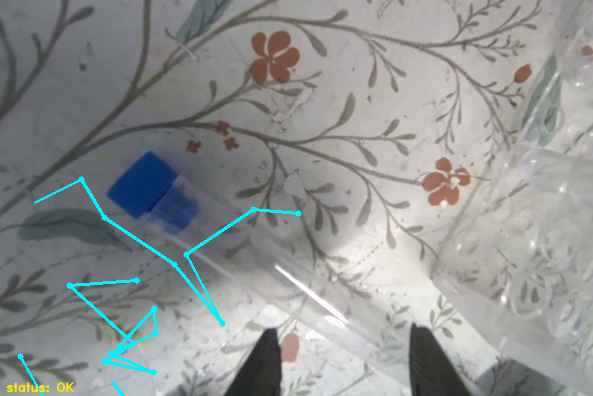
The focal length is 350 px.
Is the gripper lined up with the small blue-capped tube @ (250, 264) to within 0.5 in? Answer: nope
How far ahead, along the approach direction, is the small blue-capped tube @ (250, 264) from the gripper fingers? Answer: 1.1 in
